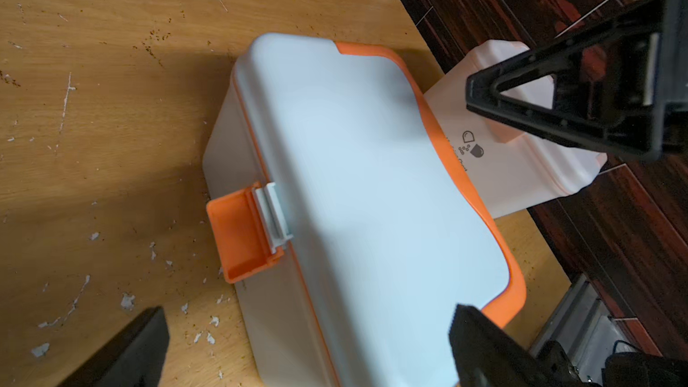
In reality, the latch is 0.035 meters wide.
The z-distance from the camera to the latch is 0.147 meters.
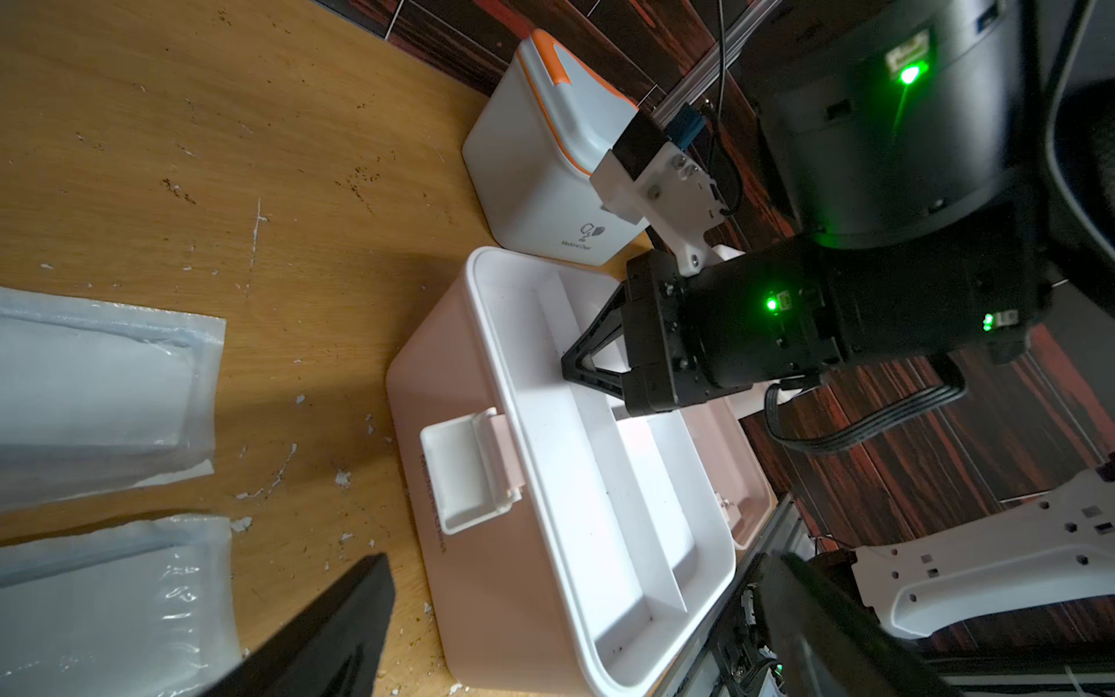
The z-distance from the camera to the latch is 0.172 meters.
